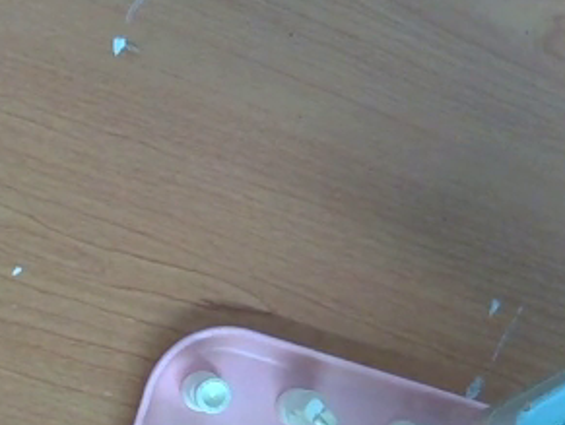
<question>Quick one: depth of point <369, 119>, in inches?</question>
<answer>14.0in</answer>
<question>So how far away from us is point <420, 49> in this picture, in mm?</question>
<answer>369mm</answer>
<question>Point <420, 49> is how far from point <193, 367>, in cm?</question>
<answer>18.4cm</answer>
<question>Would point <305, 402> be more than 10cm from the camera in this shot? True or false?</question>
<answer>True</answer>
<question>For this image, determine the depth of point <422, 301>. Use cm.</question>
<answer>34.9cm</answer>
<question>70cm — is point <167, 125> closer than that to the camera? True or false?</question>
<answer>True</answer>
